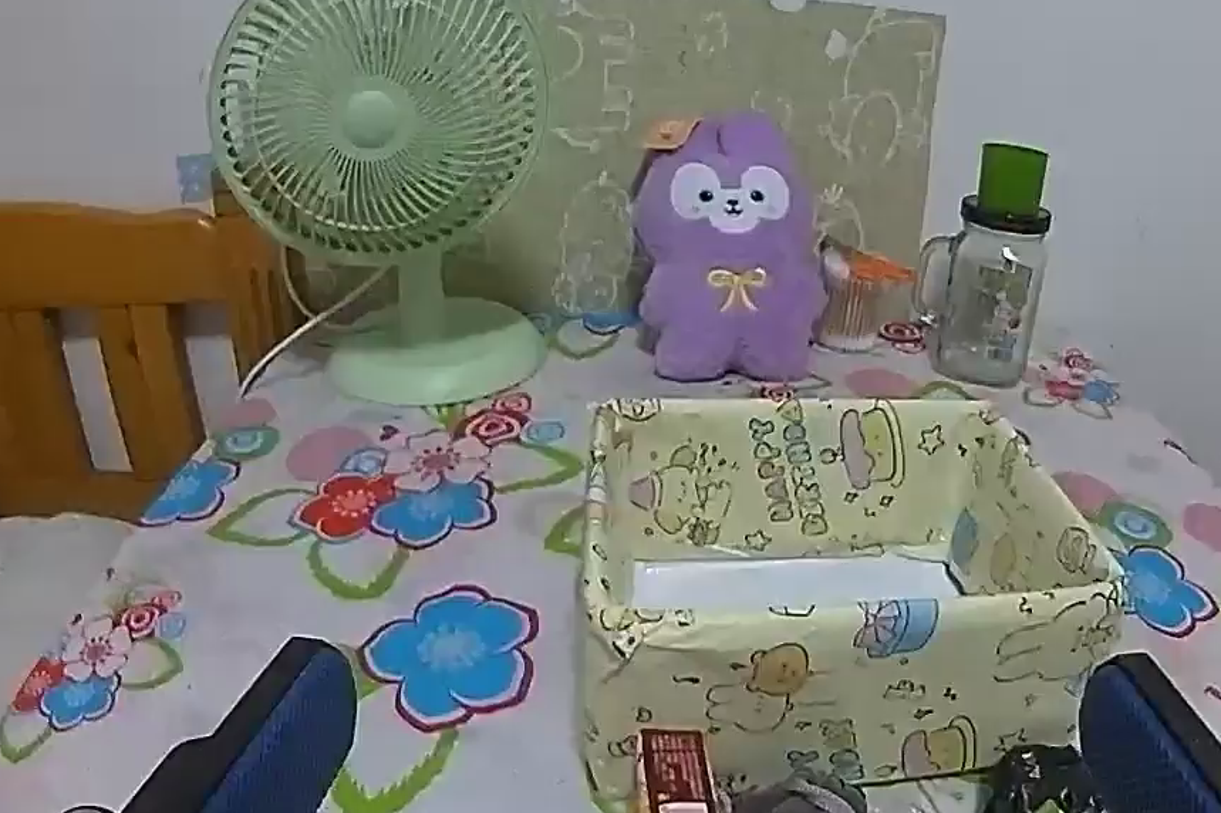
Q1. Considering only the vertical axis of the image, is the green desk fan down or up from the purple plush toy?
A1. up

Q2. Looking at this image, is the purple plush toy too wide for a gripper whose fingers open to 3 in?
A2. yep

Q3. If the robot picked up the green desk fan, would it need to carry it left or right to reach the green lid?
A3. right

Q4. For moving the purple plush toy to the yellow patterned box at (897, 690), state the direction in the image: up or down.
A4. down

